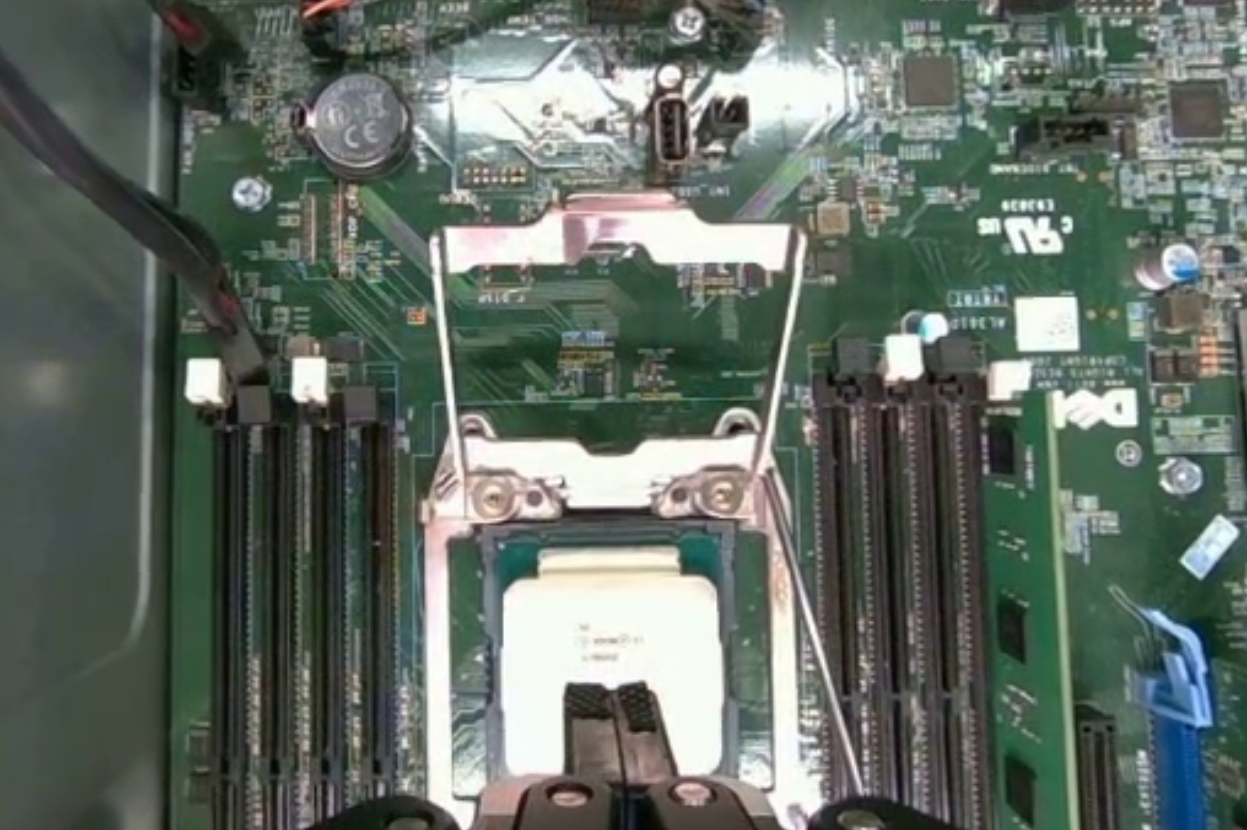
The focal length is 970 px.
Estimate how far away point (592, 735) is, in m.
0.134
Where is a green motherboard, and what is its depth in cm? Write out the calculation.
Location: (1029, 217)
Endpoints: (177, 437), (1245, 437)
Size in the image = 1245 − 177 = 1068 px
True size ≈ 22.5 cm
Distance = focal length × true size / size in the image = 970 × 22.5 / 1068 = 20.4 cm
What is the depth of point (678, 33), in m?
0.211
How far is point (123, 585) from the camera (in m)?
0.188
